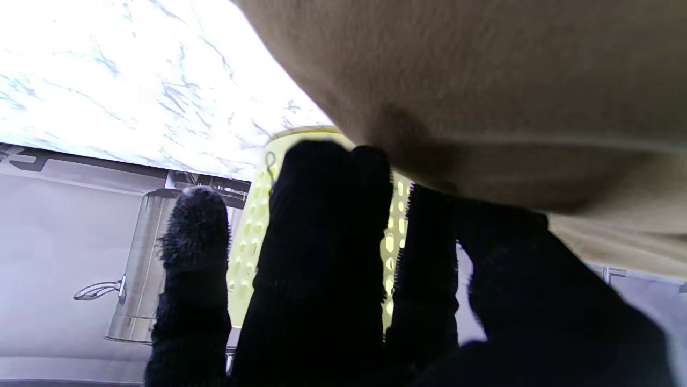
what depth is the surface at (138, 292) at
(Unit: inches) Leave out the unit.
18.0
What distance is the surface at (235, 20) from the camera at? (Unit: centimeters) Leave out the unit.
15.2
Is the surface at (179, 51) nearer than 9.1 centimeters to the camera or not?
no
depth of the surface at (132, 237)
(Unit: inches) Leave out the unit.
18.5
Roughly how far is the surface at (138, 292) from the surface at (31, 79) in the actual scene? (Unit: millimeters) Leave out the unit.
339
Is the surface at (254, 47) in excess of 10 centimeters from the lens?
yes
